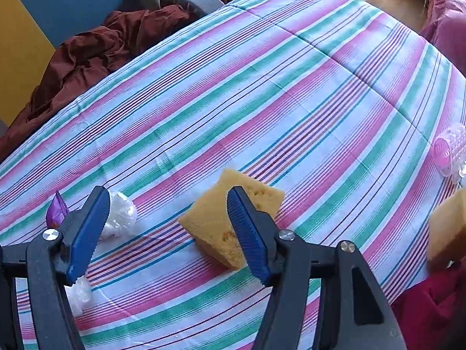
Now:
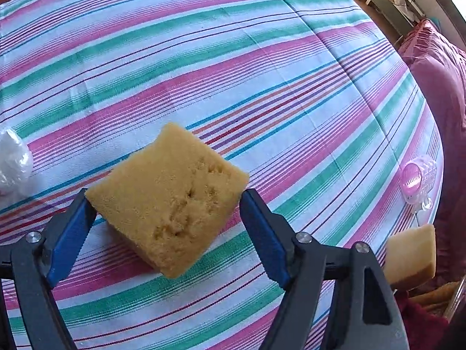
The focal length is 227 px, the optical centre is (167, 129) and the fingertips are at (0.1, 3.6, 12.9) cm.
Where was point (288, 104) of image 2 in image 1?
[315, 130]
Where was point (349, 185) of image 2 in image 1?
[378, 179]
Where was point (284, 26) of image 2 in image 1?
[302, 63]
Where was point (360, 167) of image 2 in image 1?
[387, 160]
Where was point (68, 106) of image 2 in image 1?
[157, 170]
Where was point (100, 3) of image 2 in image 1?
[159, 88]
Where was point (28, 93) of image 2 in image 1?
[123, 166]
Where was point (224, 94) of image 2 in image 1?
[264, 138]
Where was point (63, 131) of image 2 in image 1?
[156, 188]
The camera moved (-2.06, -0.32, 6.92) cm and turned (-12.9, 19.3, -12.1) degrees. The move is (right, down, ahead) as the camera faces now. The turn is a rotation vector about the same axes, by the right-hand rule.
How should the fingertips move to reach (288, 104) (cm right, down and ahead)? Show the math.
Same point in image 1: (315, 130)
Lens distortion: too large to triangulate
Estimated depth ≈ 16.9 cm
Right of the camera ≈ 10.1 cm
Down from the camera ≈ -2.0 cm
From the fingertips = (right, down, depth) − fingertips = (10.1, -2.0, 16.9) − (0.1, 3.6, 12.9) = (10.0, -5.6, 4.0) cm
Between the fingers? no
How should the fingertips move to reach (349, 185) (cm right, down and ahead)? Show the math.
Same point in image 1: (378, 179)
Lens distortion: too large to triangulate
Estimated depth ≈ 14.1 cm
Right of the camera ≈ 15.3 cm
Down from the camera ≈ 4.7 cm
From the fingertips = (right, down, depth) − fingertips = (15.3, 4.7, 14.1) − (0.1, 3.6, 12.9) = (15.2, 1.1, 1.2) cm
Between the fingers? no
